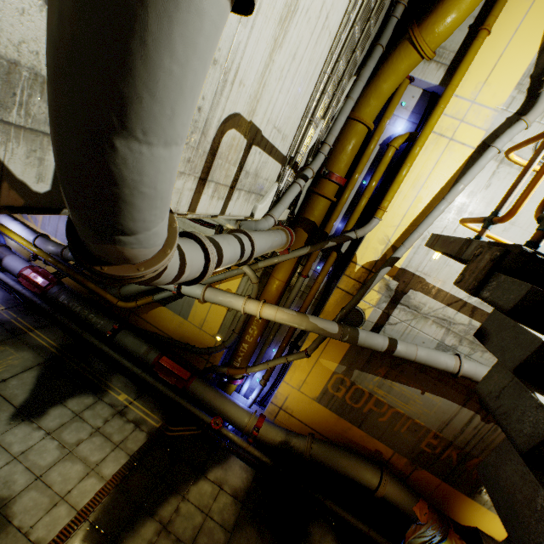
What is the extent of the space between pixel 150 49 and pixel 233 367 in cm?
987

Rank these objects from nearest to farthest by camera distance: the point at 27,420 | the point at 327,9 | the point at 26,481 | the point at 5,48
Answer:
1. the point at 5,48
2. the point at 327,9
3. the point at 26,481
4. the point at 27,420

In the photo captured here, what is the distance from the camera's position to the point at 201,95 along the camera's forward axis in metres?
2.61

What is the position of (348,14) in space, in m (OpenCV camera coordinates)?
(1.30, -4.36, 4.59)

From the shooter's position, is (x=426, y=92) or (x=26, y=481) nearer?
(x=26, y=481)

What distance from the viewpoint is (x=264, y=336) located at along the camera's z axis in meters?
10.3

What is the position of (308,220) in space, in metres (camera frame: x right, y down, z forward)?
(1.14, -1.58, 8.38)

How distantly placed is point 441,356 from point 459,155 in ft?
17.5

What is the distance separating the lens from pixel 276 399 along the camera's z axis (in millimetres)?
10109

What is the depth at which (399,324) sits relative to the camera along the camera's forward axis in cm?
839

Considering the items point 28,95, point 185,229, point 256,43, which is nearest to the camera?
point 28,95

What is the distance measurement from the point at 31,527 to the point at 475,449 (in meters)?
11.5

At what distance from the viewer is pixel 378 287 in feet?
27.5

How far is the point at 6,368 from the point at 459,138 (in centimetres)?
1430

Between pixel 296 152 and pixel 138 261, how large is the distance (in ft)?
17.1

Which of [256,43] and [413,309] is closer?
[256,43]

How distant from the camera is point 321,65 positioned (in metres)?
4.88

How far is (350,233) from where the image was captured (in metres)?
7.97

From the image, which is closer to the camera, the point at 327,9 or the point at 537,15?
the point at 327,9

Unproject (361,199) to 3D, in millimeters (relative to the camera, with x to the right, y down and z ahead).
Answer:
(2676, -2169, 8117)

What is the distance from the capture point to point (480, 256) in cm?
240

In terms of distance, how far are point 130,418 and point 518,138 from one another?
1317cm

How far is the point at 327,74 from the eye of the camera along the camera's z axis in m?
4.94
